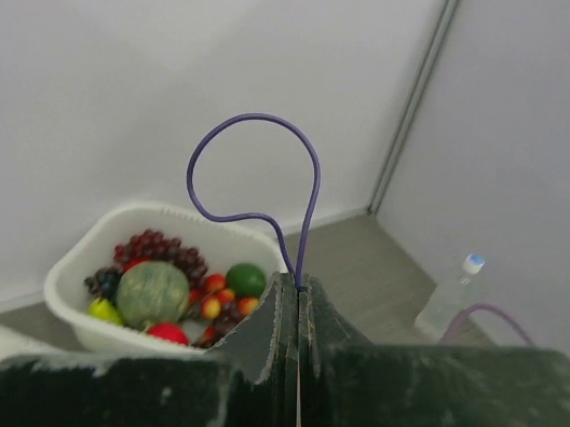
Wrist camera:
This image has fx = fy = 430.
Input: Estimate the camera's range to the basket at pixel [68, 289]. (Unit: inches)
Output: ~27.0 in.
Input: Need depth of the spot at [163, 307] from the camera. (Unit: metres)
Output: ~0.696 m.
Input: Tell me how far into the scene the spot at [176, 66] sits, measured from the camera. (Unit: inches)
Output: ~26.9 in.
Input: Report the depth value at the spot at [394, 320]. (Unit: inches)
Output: ~34.3 in.
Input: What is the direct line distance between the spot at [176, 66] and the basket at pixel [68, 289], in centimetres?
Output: ~39.4 cm.
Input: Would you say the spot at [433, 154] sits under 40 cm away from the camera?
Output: No.
